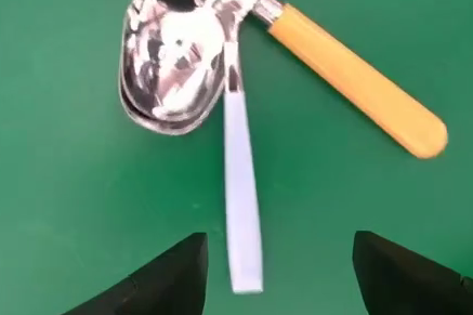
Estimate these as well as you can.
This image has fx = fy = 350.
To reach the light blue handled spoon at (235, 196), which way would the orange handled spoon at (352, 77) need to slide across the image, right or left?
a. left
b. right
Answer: a
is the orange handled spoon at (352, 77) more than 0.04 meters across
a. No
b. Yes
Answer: a
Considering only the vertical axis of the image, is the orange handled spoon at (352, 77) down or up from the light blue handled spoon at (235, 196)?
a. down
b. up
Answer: b
